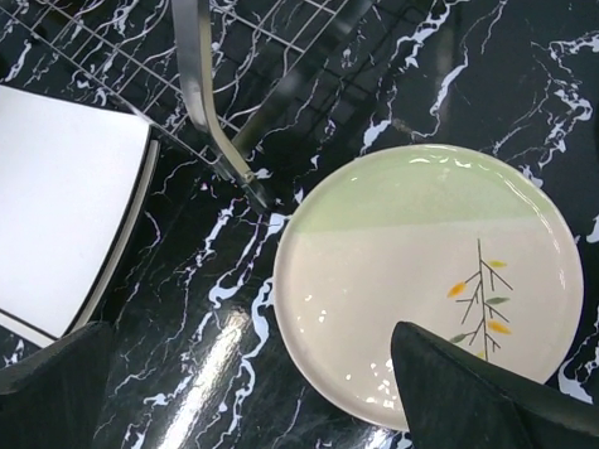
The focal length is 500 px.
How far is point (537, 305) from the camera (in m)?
0.33
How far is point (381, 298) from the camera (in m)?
0.36
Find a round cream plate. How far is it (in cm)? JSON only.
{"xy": [434, 236], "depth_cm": 36.2}
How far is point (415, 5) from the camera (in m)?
0.42
